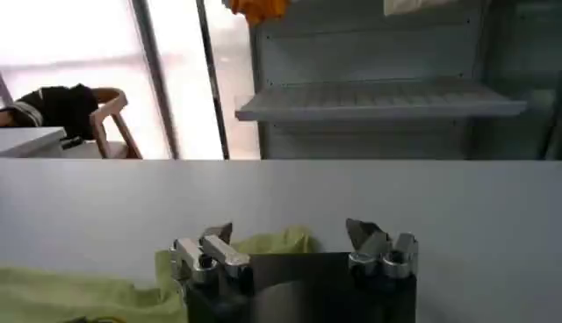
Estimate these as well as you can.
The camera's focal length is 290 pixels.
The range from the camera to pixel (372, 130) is 1.32m.
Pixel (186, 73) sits 1.66m from the camera.
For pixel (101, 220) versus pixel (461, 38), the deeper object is pixel (461, 38).
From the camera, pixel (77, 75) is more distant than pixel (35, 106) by 0.33m.
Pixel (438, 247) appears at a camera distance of 0.27m.
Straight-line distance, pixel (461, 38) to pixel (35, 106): 2.04m.
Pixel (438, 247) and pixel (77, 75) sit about 2.26m from each other.
